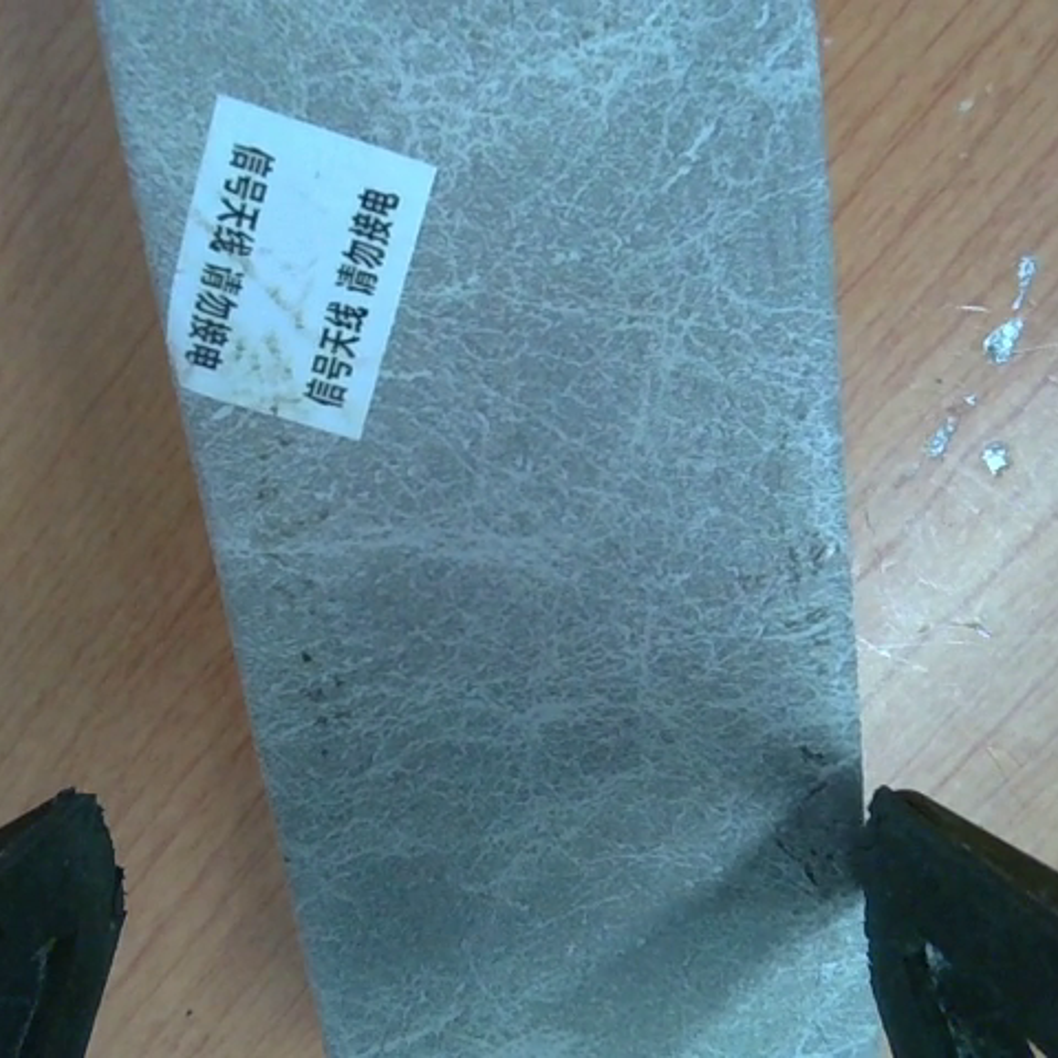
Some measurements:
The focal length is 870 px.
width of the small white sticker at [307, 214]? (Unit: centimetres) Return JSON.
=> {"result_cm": 2.0}
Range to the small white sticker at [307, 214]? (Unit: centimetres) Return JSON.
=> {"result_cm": 7.8}
